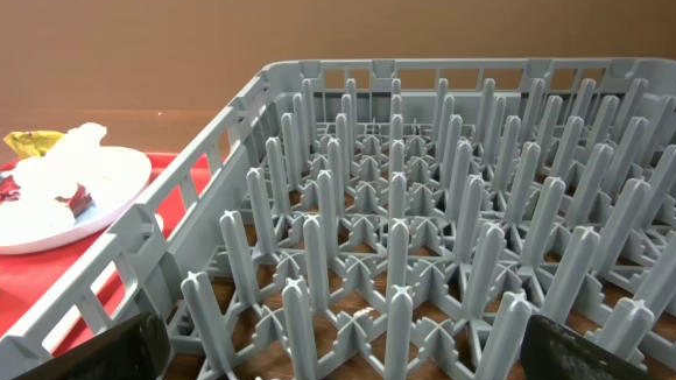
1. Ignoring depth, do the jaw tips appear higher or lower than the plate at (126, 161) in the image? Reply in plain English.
The jaw tips are lower in the image.
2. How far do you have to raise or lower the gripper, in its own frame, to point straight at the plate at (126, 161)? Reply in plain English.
The gripper's vertical error to the plate at (126, 161), expressed in its own frame, is 7.8 cm down.
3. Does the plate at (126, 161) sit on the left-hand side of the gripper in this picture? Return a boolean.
True
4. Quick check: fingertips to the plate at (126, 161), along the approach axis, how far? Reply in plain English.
Ignoring sideways offset, the plate at (126, 161) is ahead of the fingertips along the approach axis by 34.4 cm.
